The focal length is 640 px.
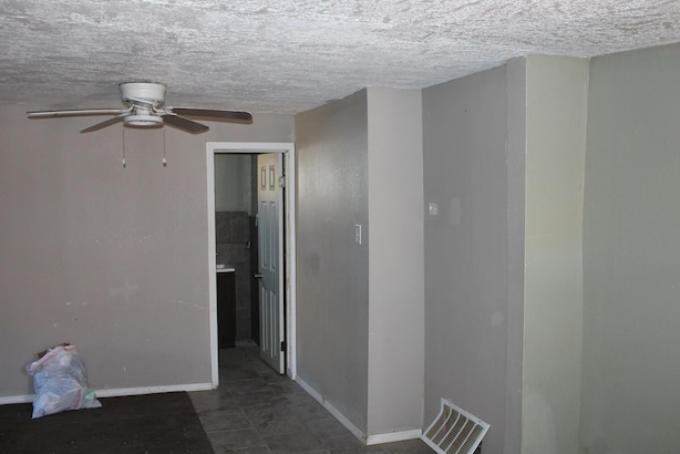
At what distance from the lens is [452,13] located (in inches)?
89.4

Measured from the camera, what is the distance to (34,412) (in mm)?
4628

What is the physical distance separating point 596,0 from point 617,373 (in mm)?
1806

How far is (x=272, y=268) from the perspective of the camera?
5.73m

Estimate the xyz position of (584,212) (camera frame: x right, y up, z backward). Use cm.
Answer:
(122, 7, -320)

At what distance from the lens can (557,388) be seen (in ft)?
10.6

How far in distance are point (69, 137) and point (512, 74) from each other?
342 centimetres

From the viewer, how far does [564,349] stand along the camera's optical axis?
10.6 feet

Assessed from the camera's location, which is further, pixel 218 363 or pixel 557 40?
pixel 218 363

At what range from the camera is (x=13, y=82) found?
3.74m

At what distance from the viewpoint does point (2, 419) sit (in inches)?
180

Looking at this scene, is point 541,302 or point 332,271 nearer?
point 541,302

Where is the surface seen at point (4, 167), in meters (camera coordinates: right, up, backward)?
(-2.51, 0.44, -4.79)

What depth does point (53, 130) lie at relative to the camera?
488 cm

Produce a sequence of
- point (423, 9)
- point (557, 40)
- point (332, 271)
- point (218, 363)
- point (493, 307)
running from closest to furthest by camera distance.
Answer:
1. point (423, 9)
2. point (557, 40)
3. point (493, 307)
4. point (332, 271)
5. point (218, 363)

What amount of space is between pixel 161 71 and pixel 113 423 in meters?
2.58

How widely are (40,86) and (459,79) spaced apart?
250 centimetres

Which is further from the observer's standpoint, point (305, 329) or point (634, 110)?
point (305, 329)

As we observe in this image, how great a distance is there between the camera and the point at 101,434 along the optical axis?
169 inches

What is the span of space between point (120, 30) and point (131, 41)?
183 mm

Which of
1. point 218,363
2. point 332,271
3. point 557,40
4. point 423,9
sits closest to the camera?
point 423,9

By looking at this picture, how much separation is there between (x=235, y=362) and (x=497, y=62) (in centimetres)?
398

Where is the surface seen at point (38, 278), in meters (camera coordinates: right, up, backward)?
(-2.31, -0.39, -4.91)
